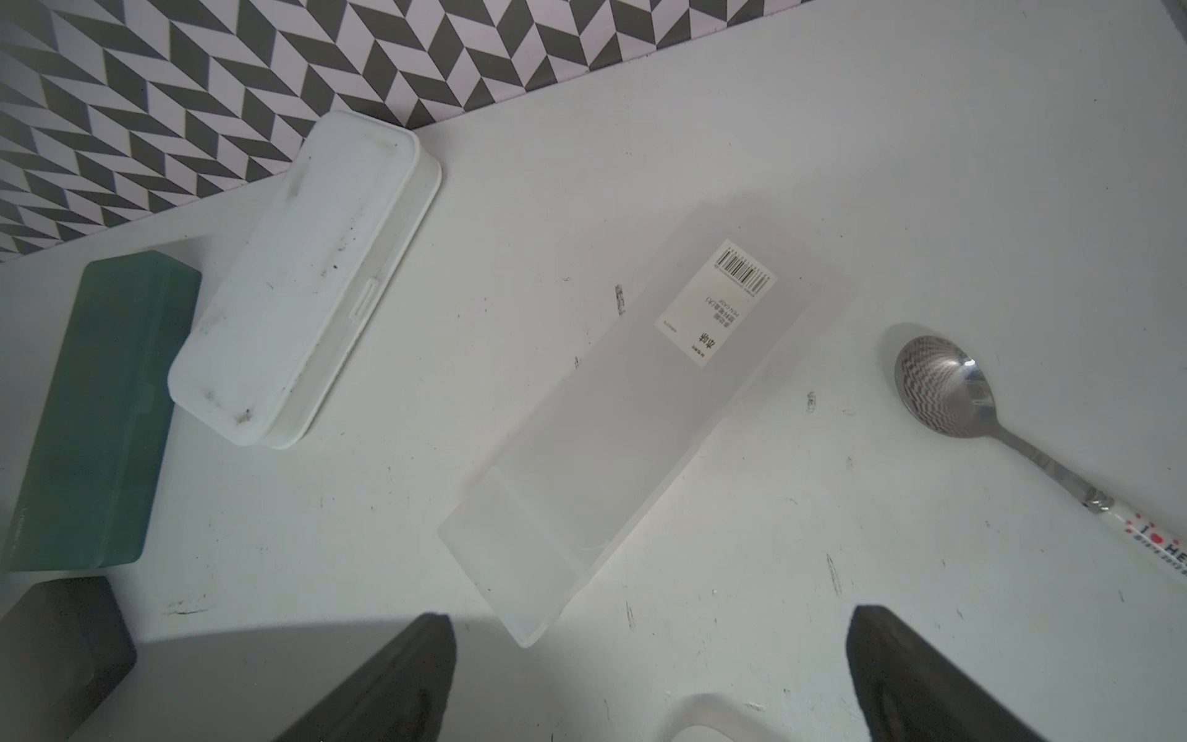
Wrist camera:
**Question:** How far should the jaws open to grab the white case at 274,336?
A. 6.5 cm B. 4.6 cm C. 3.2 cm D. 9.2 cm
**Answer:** D.

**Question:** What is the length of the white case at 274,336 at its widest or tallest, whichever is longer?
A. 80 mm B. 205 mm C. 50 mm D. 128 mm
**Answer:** B.

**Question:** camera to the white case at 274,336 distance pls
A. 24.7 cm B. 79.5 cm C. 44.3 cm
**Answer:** A.

